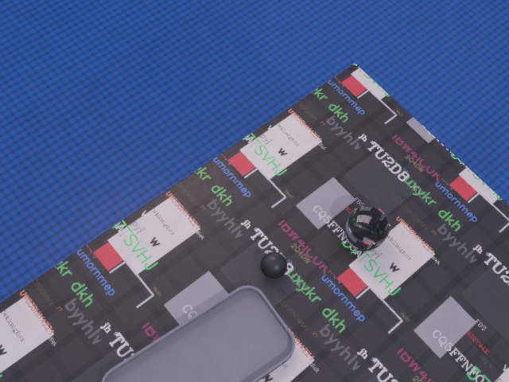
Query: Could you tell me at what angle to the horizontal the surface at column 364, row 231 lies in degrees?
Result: 0 degrees.
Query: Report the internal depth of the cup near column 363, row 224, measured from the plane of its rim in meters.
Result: 0.047 metres.
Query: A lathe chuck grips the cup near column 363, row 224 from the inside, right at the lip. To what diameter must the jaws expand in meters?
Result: 0.066 metres.
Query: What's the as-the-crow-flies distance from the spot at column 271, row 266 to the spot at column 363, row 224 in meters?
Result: 0.191 metres.
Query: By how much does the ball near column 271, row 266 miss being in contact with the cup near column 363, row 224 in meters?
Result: 0.110 metres.
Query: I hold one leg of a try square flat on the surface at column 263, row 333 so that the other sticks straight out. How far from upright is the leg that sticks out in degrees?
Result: 0 degrees.
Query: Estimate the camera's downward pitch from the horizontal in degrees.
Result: 62 degrees.
